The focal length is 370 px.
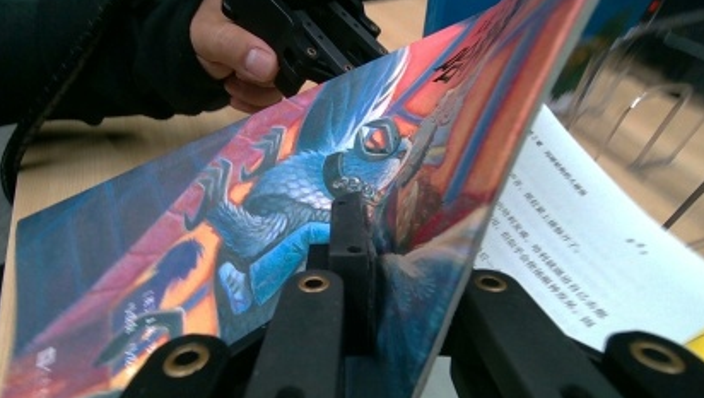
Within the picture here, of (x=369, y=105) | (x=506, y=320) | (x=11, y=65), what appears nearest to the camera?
(x=506, y=320)

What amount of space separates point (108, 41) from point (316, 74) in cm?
17.3

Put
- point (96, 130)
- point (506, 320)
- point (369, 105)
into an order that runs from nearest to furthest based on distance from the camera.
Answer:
point (506, 320), point (369, 105), point (96, 130)

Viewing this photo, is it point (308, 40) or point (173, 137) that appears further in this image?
point (173, 137)

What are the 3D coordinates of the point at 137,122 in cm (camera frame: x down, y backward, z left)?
(-7.3, -34.8, 20.3)

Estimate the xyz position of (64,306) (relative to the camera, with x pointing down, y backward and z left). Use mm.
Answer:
(57, -196, 153)

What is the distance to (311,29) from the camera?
20.4 cm

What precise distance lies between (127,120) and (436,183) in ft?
1.186

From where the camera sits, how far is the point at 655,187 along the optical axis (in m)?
0.295

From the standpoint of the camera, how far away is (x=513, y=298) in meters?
0.069

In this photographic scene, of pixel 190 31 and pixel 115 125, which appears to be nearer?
pixel 190 31

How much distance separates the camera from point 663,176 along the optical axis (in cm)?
30.4

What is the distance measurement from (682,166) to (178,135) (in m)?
0.438

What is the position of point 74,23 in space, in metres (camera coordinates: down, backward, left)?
(-0.124, -0.258, 0.196)

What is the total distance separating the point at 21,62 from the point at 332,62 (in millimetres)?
249

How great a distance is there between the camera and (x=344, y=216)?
98 mm

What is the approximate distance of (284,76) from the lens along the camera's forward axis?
0.712 ft

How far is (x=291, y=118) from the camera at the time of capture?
175 millimetres

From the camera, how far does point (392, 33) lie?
1.664ft

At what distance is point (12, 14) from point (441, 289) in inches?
14.07

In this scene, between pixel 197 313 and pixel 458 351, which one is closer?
pixel 458 351

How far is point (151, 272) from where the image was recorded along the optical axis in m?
0.180
